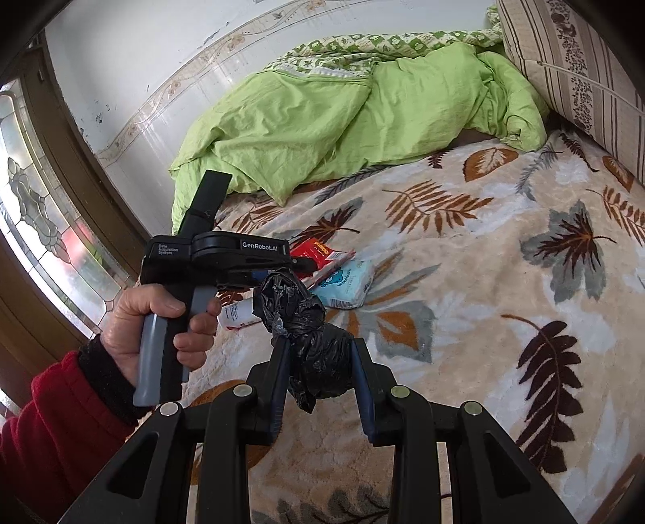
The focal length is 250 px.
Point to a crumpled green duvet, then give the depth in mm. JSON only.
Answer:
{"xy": [342, 117], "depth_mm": 433}

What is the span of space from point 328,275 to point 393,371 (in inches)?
4.64

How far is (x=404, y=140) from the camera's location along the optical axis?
426mm

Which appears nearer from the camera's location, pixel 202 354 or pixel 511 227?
pixel 202 354

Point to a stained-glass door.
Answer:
(36, 209)

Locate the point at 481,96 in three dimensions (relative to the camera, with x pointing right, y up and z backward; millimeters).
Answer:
(359, 400, -342)

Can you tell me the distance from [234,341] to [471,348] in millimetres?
247

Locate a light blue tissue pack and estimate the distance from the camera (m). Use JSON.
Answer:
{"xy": [346, 284], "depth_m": 0.241}

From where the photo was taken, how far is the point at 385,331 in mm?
208

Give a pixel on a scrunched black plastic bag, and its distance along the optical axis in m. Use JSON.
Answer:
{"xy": [310, 337], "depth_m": 0.118}

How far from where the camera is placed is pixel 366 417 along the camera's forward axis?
2.85 inches

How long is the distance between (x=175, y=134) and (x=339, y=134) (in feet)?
2.430

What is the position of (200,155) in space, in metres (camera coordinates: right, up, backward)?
(-0.296, 0.309, -0.517)

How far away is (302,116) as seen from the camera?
44.4cm

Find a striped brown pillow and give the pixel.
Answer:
(581, 73)

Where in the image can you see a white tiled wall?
[141,61]

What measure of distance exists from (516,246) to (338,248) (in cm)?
22.1

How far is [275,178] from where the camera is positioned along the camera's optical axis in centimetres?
47.9

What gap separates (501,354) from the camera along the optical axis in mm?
141

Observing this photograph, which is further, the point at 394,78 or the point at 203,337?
the point at 394,78

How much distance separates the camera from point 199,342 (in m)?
0.178

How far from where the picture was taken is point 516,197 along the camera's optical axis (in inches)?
9.39

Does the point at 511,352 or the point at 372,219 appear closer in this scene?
the point at 511,352
